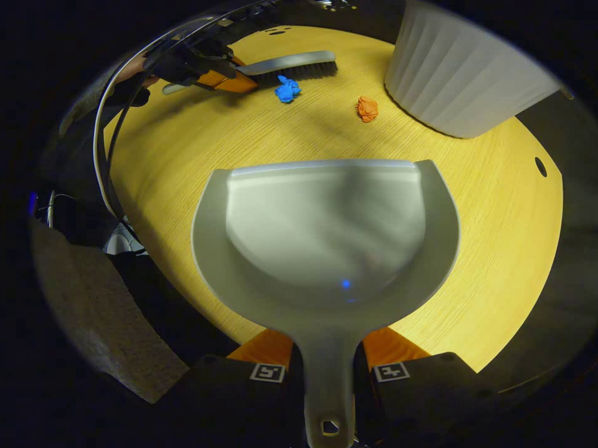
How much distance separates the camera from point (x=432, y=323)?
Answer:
~0.169 m.
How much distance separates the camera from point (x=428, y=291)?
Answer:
~0.101 m.
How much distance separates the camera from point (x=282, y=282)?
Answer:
~0.160 m.
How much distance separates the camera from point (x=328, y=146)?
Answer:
~0.217 m.
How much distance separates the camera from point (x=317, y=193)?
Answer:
~0.175 m.
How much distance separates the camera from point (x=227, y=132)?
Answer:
~0.236 m.
